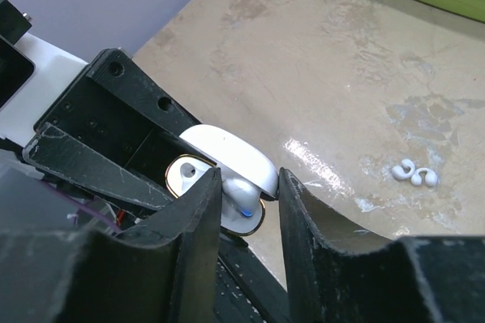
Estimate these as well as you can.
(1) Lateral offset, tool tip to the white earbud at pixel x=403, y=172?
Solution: Around 18.0 cm to the right.
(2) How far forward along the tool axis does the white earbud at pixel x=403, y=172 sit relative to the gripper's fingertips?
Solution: It's 12.9 cm.
